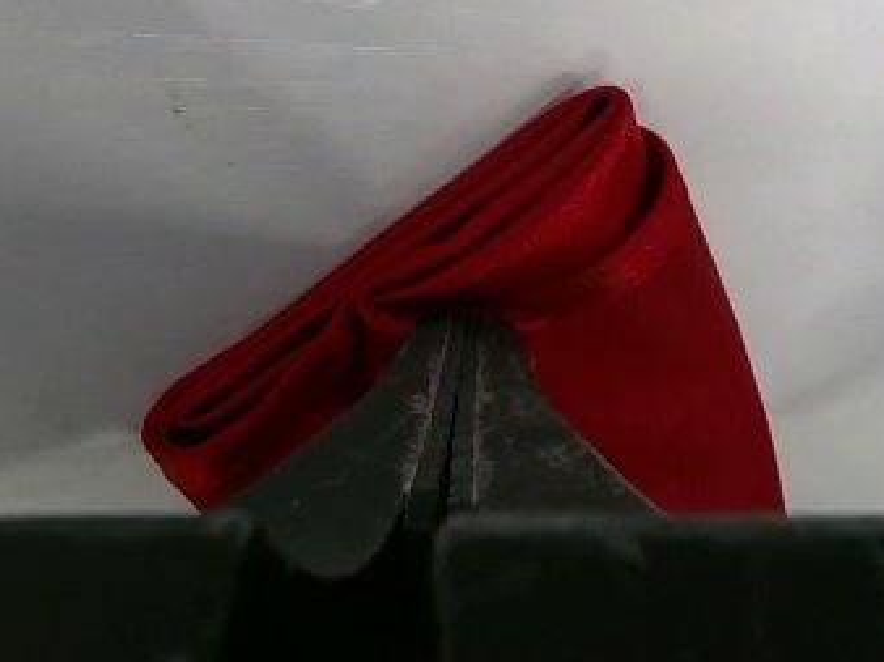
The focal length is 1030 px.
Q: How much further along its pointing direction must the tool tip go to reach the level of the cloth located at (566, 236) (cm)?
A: 0.8 cm.
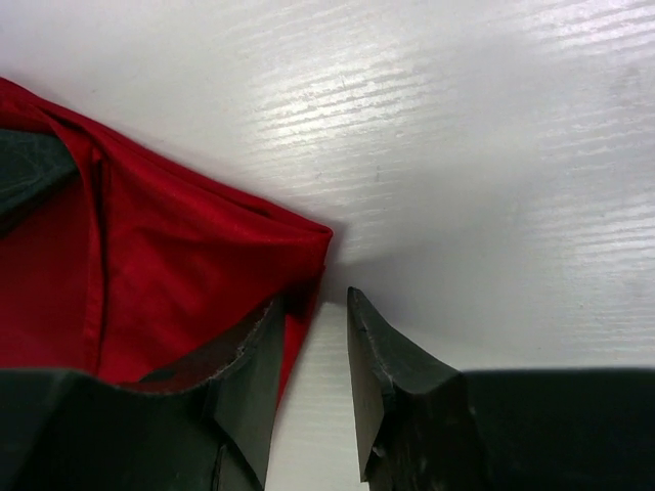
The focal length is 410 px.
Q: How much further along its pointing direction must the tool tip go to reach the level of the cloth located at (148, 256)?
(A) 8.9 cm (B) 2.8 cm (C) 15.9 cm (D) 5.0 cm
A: B
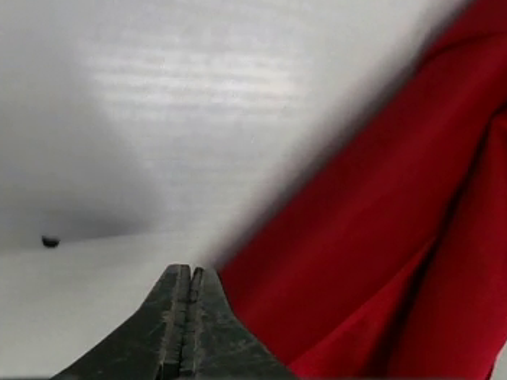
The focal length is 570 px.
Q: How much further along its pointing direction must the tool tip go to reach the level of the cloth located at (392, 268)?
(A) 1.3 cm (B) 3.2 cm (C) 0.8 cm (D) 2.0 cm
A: B
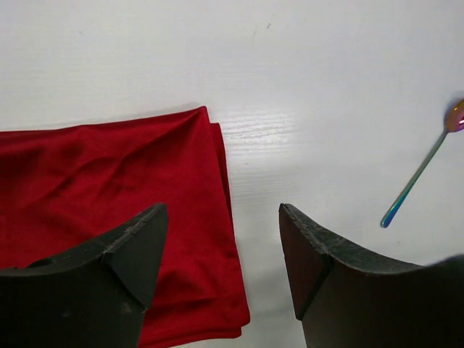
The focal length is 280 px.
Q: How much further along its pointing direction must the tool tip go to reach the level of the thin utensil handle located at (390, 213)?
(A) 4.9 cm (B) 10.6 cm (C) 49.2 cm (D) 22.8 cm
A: B
